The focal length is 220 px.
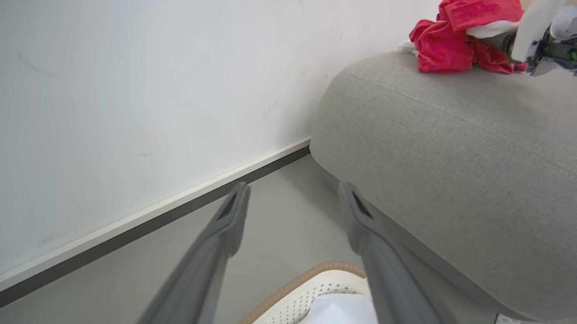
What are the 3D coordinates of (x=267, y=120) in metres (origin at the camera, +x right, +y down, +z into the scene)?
(-0.052, -0.132, 0.565)

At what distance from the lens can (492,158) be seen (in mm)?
293

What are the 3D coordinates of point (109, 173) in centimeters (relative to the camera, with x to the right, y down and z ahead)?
(-31.6, 0.4, 38.0)

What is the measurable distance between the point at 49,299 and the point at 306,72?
2.311 feet

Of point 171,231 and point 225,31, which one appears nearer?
point 225,31

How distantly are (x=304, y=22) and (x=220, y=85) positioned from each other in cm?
23.2

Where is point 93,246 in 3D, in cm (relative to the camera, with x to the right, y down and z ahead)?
(-38.9, 15.0, 42.6)

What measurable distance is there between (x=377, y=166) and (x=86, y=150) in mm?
498

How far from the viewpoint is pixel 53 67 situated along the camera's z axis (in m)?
0.263

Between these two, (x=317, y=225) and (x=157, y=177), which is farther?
(x=317, y=225)

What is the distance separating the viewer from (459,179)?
1.057 ft

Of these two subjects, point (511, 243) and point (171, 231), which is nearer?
point (511, 243)

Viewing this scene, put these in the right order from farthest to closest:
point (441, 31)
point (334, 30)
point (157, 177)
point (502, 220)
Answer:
1. point (334, 30)
2. point (157, 177)
3. point (441, 31)
4. point (502, 220)

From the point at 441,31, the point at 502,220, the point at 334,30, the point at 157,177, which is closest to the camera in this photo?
the point at 502,220

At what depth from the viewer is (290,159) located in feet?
2.329

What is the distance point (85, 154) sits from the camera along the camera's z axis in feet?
1.116

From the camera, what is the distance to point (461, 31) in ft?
1.175

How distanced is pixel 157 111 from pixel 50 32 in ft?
0.523

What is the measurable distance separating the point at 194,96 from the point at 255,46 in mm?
155

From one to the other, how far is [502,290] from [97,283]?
2.300 feet

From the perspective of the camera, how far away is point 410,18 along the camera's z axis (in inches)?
28.37

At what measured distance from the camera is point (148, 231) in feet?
1.589

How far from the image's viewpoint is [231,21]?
375mm
